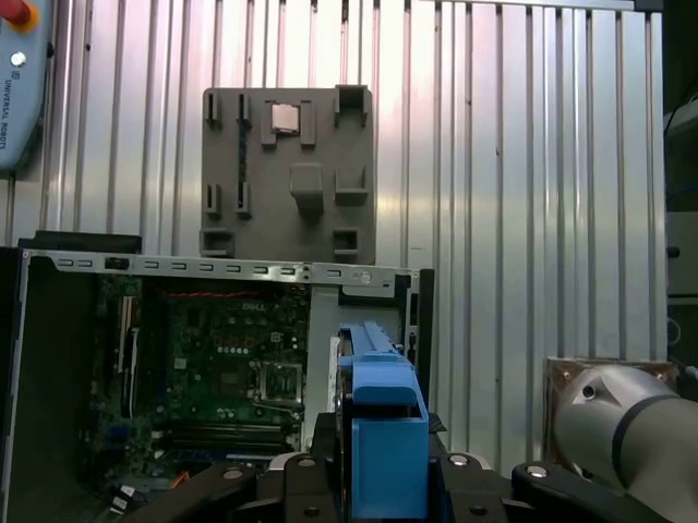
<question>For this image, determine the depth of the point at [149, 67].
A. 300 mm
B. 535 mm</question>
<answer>B</answer>
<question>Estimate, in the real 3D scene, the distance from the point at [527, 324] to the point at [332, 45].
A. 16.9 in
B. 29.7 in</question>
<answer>A</answer>
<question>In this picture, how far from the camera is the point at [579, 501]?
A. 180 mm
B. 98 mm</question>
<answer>B</answer>
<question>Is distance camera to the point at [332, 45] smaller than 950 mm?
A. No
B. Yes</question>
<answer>B</answer>
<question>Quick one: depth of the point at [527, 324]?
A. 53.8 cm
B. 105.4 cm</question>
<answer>A</answer>
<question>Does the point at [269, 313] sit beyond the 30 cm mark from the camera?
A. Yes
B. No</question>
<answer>A</answer>
